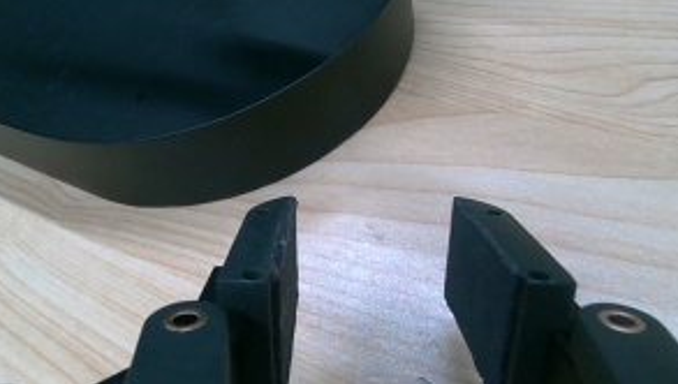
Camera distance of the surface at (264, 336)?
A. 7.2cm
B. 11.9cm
A.
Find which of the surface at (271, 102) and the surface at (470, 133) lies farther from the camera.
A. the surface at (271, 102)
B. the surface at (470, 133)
B.
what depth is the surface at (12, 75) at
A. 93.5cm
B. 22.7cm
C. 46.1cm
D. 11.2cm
B.
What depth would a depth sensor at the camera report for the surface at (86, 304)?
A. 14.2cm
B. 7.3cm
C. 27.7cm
A.
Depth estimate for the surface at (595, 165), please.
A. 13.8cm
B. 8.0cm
A.
